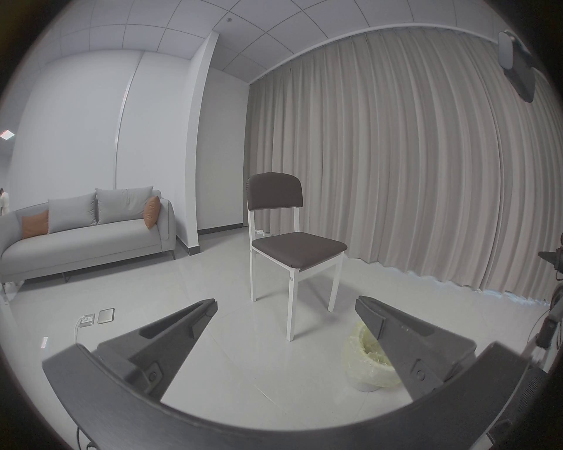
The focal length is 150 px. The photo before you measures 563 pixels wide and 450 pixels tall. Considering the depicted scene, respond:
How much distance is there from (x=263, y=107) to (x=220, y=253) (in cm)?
245.9

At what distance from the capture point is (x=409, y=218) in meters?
1.17

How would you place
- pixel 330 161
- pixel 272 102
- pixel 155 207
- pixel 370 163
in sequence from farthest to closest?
pixel 272 102, pixel 330 161, pixel 370 163, pixel 155 207

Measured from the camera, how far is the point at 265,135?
226.5cm

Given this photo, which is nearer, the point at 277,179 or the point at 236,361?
the point at 236,361

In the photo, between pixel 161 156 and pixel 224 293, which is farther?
pixel 161 156

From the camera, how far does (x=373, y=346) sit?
1.553ft

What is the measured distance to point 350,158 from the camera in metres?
1.51

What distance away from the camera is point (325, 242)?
79.4 centimetres

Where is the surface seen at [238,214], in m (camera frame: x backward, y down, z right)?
(-2.829, -0.210, -0.812)

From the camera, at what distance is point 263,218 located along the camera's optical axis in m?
2.54

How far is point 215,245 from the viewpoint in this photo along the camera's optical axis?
6.251 feet

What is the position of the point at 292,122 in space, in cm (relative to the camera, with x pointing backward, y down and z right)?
(-189.8, -146.1, 16.3)

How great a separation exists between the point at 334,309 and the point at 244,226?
241.0 centimetres

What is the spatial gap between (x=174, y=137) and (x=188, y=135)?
0.42 metres

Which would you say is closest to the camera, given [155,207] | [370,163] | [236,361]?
[236,361]

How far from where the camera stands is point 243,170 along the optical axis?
2.74 metres

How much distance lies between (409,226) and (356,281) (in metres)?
0.74

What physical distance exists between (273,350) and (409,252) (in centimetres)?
143.0

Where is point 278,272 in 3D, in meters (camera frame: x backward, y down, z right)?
(-1.324, 0.419, -0.025)

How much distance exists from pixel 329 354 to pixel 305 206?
167.2cm

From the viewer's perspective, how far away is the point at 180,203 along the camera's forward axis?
60.17 inches

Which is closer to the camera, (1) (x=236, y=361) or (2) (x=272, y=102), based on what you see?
(1) (x=236, y=361)
